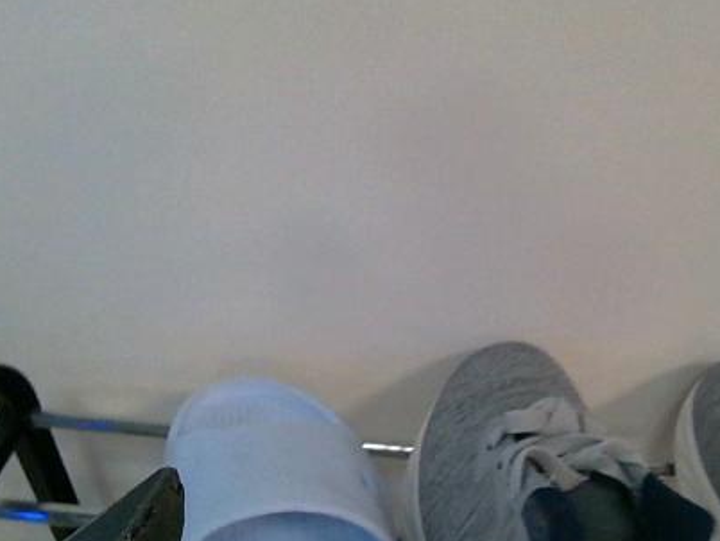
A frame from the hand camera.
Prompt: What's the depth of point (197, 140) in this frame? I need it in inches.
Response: about 13.3in

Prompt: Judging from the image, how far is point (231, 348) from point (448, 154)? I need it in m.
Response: about 0.164m

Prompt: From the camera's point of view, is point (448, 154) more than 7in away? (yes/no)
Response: yes

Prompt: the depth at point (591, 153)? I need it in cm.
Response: about 32.6cm

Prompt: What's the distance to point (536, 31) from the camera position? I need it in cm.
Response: about 30.0cm

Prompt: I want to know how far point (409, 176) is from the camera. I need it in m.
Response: about 0.339m

